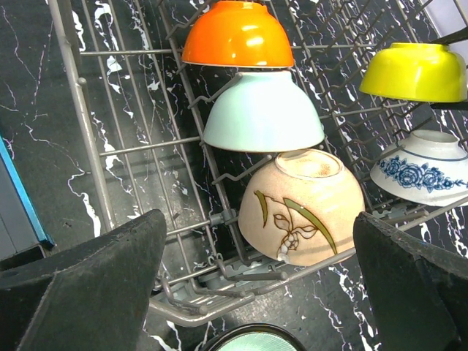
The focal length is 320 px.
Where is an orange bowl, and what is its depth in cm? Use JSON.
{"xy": [238, 38], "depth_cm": 28.7}
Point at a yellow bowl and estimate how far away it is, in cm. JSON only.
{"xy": [416, 72], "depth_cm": 30.5}
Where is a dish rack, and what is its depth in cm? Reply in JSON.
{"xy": [160, 171], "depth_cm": 32.7}
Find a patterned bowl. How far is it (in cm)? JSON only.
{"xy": [427, 173], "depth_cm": 31.9}
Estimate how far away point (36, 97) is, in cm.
31.1
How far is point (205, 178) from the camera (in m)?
0.363
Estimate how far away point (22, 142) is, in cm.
29.4
